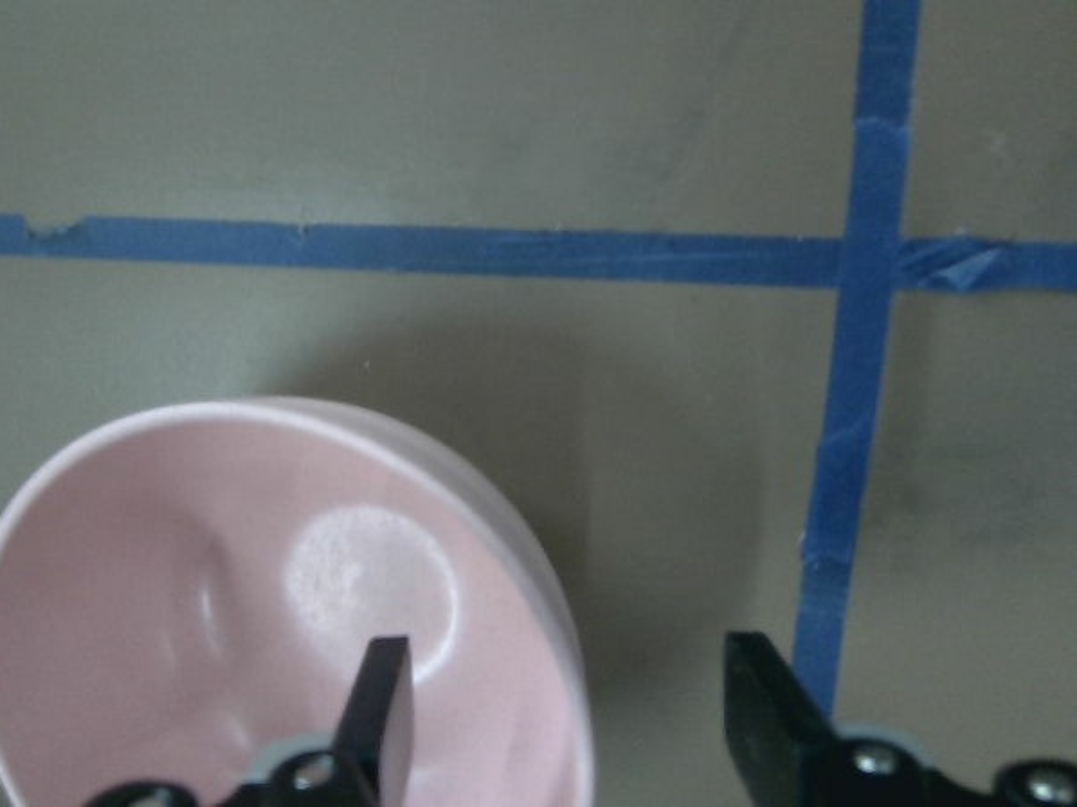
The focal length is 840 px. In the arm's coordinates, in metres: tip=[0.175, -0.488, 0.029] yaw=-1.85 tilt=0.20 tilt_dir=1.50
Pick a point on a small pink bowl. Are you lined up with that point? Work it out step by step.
Small pink bowl: pixel (190, 580)
Spot straight below the gripper: (584, 614)
Gap right in the image ≈ -0.090 m
Gap up in the image ≈ 0.006 m
Image right, in the arm's axes = (cos(yaw), sin(yaw)) = (cos(-1.85), sin(-1.85)) = (-0.276, -0.961)
Image up, in the arm's axes = (-sin(yaw), cos(yaw)) = (0.961, -0.276)
Move = gap right × image right + gap up × image up = -0.090 × (-0.276, -0.961) + 0.006 × (0.961, -0.276) = (0.031, 0.085) m
Target = tip + move = (0.175, -0.488) + (0.031, 0.085) = (0.206, -0.403) m
Distance to move = √(0.031² + 0.085²) = 0.090 m
Lined up (within 0.02 m)? 0.090 ≥ 0.02, so no
